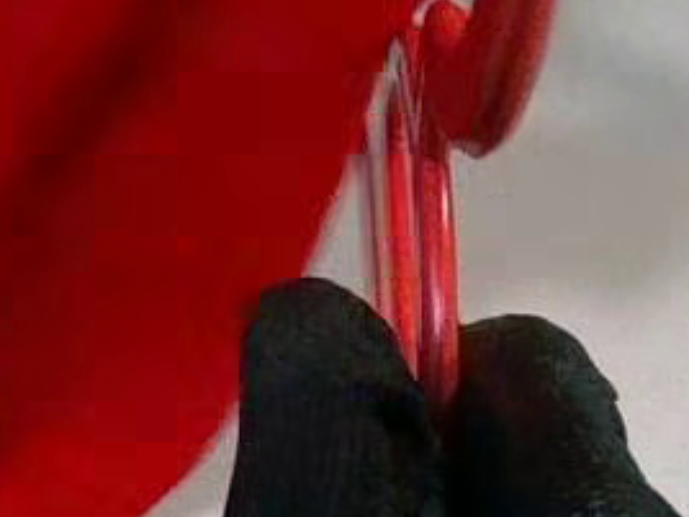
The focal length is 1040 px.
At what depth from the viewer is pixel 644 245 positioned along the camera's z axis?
1.186ft

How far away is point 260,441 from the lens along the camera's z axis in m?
0.070

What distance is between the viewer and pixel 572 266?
1.117 ft

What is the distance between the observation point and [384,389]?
2.90 inches

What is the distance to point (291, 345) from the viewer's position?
0.079 meters

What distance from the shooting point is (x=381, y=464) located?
6.7cm

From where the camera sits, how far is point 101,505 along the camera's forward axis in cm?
22.4
